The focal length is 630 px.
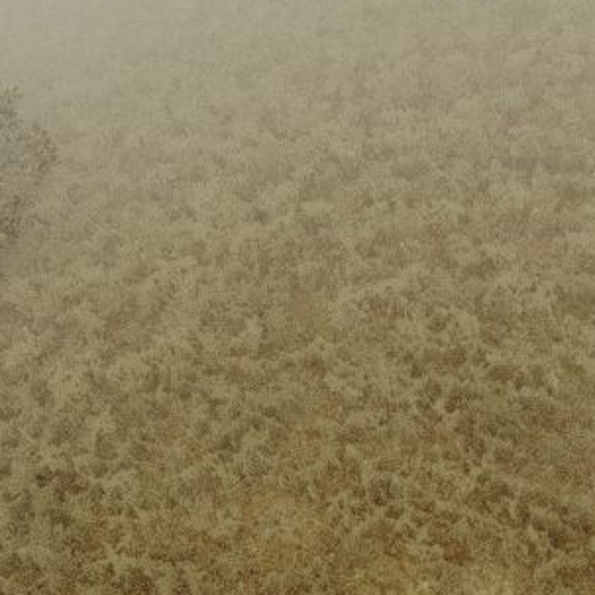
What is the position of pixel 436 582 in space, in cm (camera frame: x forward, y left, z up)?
(670, -126, -273)

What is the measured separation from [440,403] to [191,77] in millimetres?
9263

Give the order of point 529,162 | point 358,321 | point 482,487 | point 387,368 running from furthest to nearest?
1. point 529,162
2. point 358,321
3. point 387,368
4. point 482,487

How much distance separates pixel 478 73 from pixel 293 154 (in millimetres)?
3329

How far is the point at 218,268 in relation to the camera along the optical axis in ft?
31.5

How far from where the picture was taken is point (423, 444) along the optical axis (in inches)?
299

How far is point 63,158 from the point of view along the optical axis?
12390mm

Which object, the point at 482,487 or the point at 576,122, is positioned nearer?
the point at 482,487

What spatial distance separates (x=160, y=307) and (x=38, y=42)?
11.5 metres

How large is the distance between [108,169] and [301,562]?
26.3 ft

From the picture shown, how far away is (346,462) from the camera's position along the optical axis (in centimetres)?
759

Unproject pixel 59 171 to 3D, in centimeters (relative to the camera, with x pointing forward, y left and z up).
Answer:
(1176, 478, 253)

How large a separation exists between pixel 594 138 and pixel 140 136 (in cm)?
788

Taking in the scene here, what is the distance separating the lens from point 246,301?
9032 mm

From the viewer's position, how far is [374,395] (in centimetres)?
766

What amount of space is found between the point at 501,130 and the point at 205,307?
18.1ft

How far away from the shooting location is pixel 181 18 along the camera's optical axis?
1500 cm

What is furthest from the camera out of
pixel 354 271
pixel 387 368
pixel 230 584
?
pixel 354 271

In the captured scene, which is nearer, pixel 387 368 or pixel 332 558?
pixel 332 558

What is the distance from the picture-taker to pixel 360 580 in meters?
6.80

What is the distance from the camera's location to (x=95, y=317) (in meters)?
9.21

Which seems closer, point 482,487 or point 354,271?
point 482,487

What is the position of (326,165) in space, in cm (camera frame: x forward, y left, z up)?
(1059, -40, 222)
